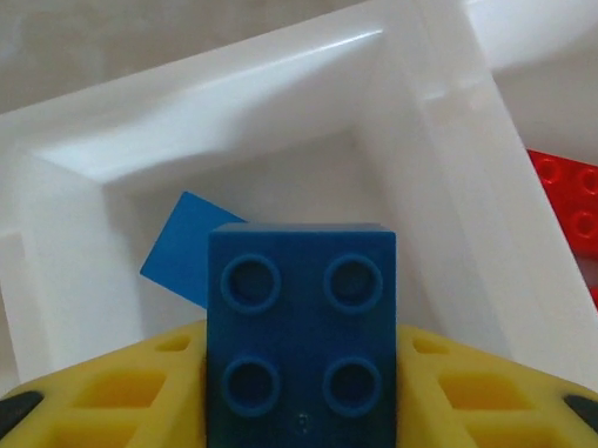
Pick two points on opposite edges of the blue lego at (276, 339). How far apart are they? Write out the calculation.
Real size ≈ 3.1 cm
Endpoints: (207, 339), (395, 339)
Size in pixels = 395 - 207 = 188 px
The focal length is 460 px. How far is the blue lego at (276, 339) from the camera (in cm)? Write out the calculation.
Distance = focal length · real size / size in pixels = 460 · 3.1 / 188 = 7.6 cm
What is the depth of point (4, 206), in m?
0.114
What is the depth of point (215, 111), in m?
0.131
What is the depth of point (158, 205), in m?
0.185
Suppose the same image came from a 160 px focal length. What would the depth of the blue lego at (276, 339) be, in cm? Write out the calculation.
Distance = focal length · real size / size in pixels = 160 · 3.1 / 188 = 2.6 cm
